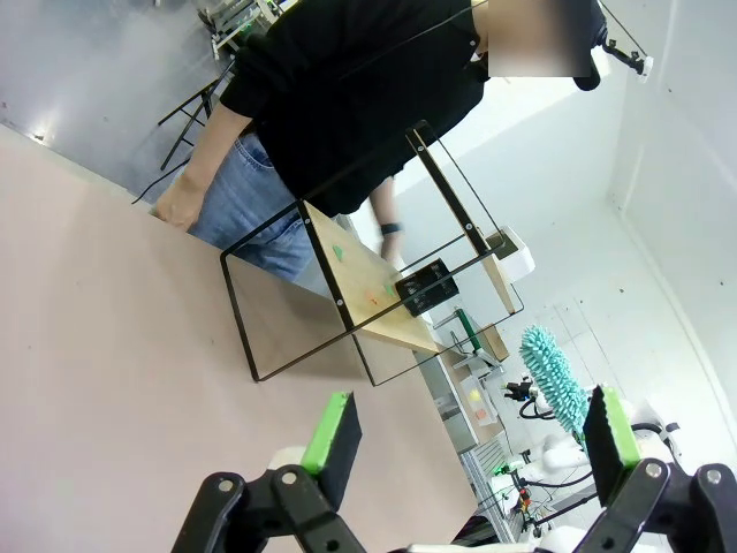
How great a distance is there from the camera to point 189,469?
41.8 centimetres

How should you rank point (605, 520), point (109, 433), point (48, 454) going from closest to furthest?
point (605, 520) < point (48, 454) < point (109, 433)

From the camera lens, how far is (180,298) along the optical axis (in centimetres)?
60.4

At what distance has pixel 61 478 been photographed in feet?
0.827

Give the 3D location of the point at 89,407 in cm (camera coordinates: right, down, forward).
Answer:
(-27.1, 12.1, 32.9)

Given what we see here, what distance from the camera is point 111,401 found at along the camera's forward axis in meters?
0.363

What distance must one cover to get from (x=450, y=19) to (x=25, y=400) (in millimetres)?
828

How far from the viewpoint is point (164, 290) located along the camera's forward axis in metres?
0.570

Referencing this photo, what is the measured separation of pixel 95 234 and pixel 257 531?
0.514 metres

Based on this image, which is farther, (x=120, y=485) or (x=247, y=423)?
(x=247, y=423)

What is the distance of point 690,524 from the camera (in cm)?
7.8

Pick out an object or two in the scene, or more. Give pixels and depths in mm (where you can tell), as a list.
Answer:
- table (92,333): 386 mm
- shelf (370,288)

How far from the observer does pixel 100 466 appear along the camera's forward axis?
0.993 ft

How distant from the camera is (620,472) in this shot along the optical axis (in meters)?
0.095

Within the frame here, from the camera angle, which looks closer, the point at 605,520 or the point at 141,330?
the point at 605,520

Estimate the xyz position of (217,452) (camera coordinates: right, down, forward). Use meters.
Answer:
(-0.195, 0.219, 0.485)

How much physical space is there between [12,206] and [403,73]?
650 millimetres

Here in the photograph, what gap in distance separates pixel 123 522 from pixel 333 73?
0.724 meters
